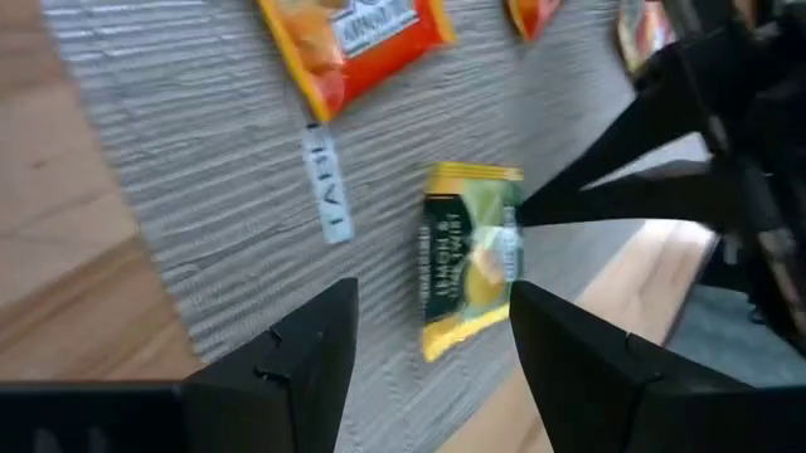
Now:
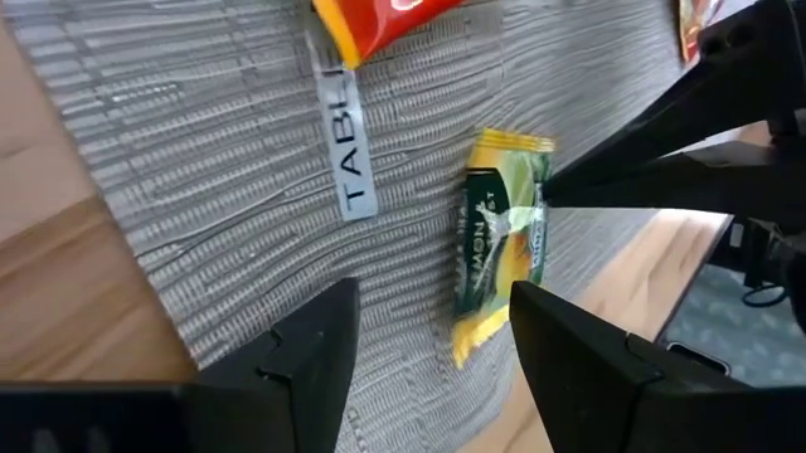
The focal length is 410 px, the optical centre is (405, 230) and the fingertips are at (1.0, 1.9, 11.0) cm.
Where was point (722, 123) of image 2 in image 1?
[650, 144]
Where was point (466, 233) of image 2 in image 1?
[430, 248]
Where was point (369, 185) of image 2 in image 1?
[346, 213]
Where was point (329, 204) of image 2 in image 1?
[318, 230]
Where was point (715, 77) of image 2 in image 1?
[640, 109]
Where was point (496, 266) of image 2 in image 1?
[465, 276]
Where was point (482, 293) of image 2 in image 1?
[452, 300]
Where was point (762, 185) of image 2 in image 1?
[703, 193]
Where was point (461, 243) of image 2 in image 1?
[425, 256]
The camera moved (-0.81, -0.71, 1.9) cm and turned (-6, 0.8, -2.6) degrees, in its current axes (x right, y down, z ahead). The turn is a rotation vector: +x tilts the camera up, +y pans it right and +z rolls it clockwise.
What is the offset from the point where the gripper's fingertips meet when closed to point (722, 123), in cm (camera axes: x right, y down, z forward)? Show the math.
In image 1: (650, 144)
Lens distortion: small
Without the rotation = (650, 144) rotated by (6, -0.8, 2.6) degrees = (653, 110)
Parallax in x = 653 - 722 = -69 px
Pixels from centre = 653 - 405 = 248 px
Depth = (focal length * move right - pixels from centre * move ahead) / parallax = (410 * (-0.81) - 248 * 1.9) / (-69) = (-332.1 - 471.2) / (-69) = -803.3 / (-69) = 11.6 cm
Right of the camera ≈ 9.1 cm
Down from the camera ≈ -3.1 cm
From the fingertips = (right, down, depth) - fingertips = (9.1, -3.1, 11.6) - (1.0, 1.9, 11.0) = (8.1, -5.0, 0.6) cm
If I closed now, would that point be between the fingertips? no
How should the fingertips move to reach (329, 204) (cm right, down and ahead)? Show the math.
In image 1: (318, 230)
Lens distortion: small
Without the rotation = (318, 230) rotated by (6, -0.8, 2.6) degrees = (313, 183)
Parallax in y = 183 - 204 = -21 px
Pixels from centre = 183 - 230 = -47 px
Depth = (focal length * move down - pixels from centre * move ahead) / parallax = (410 * (-0.71) - (-47) * 1.9) / (-21) = (-291.1 - (-89.3)) / (-21) = -201.8 / (-21) = 9.6 cm
Right of the camera = (x - centre x) * depth / focal length = (329 - 405) * 9.6 / 410 = -1.8 cm
Down from the camera = (y - centre y) * depth / focal length = (204 - 230) * 9.6 / 410 = -0.6 cm
From the fingertips = (right, down, depth) - fingertips = (-1.8, -0.6, 9.6) - (1.0, 1.9, 11.0) = (-2.8, -2.5, -1.4) cm
If I closed now, would that point be between the fingertips? no
